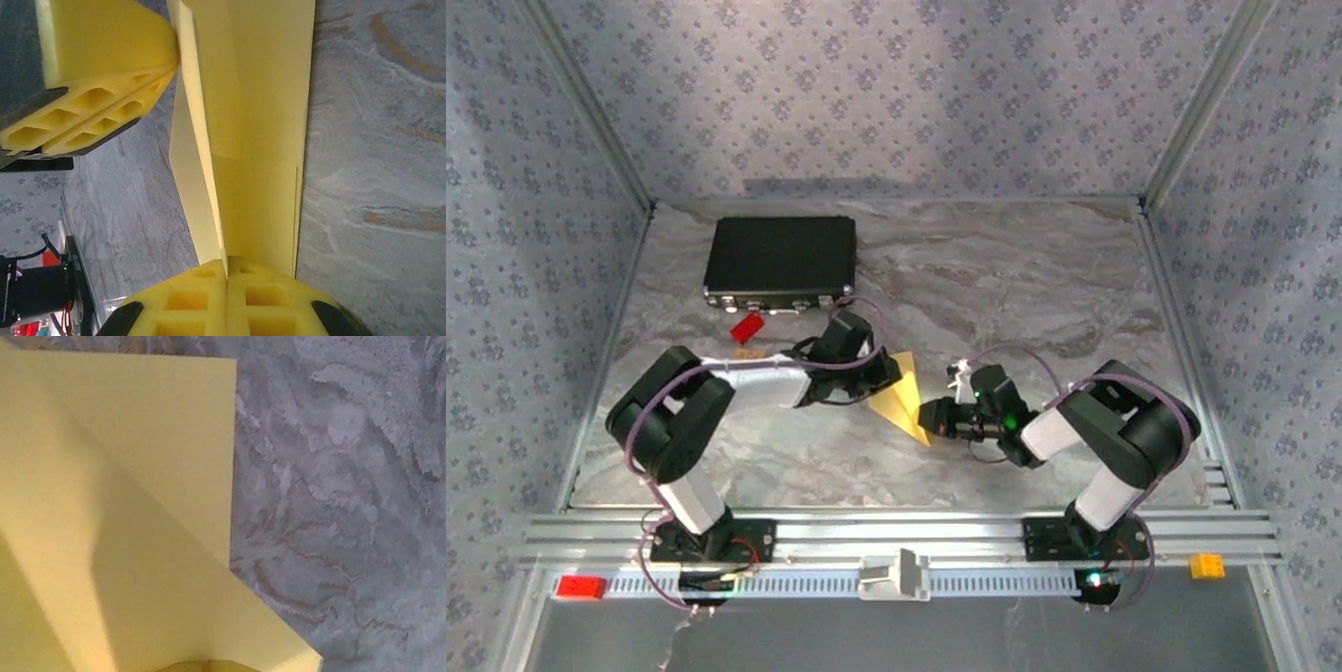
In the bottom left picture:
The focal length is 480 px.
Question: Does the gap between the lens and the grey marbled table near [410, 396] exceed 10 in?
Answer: No

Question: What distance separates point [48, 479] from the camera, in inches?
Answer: 3.4 in

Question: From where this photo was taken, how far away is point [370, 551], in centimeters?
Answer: 20.0 cm

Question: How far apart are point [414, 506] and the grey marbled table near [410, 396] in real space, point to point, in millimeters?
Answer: 51 mm

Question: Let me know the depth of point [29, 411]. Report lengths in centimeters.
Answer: 8.4 cm

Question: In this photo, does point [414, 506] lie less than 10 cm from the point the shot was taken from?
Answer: No

